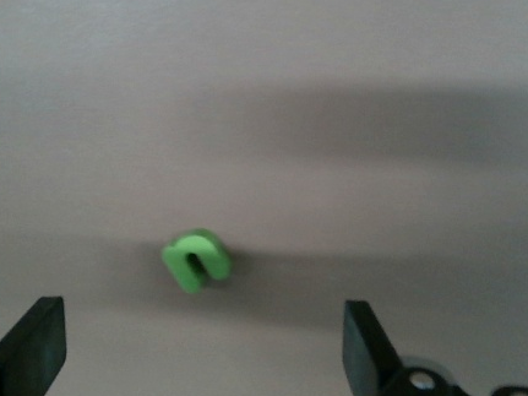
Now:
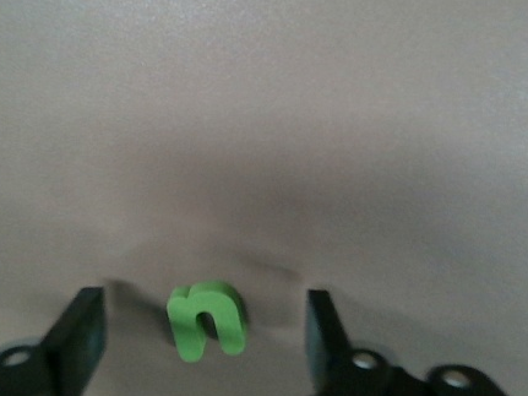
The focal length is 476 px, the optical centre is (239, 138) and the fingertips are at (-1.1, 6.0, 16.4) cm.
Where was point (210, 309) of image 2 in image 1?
[194, 251]
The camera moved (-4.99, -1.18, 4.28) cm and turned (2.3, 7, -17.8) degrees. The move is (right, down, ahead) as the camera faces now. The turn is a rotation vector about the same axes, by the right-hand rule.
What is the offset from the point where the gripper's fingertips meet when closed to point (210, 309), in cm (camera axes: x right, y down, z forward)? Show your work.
Match in image 1: (194, 251)
Lens distortion: small
With the camera's turn undone = (194, 251) rotated by (-2.3, -7, 17.8) degrees = (98, 245)
Shift in x = 98 - 210 = -112 px
Pixels from centre = 98 - 239 = -141 px
Depth = (focal length * move right - pixels from centre * move ahead) / shift = (476 * (-4.99) - (-141) * 4.28) / (-112) = (-2375.24 - (-603.48)) / (-112) = -1771.76 / (-112) = 15.8 cm
Right of the camera = (x - centre x) * depth / focal length = (210 - 239) * 15.8 / 476 = -1.0 cm
Down from the camera = (y - centre y) * depth / focal length = (309 - 138) * 15.8 / 476 = 5.7 cm
Offset = (right, down, depth) - fingertips = (-1.0, 5.7, 15.8) - (-1.1, 6.0, 16.4) = (0.1, -0.3, -0.6) cm
Would the fingertips close on that exact spot? yes
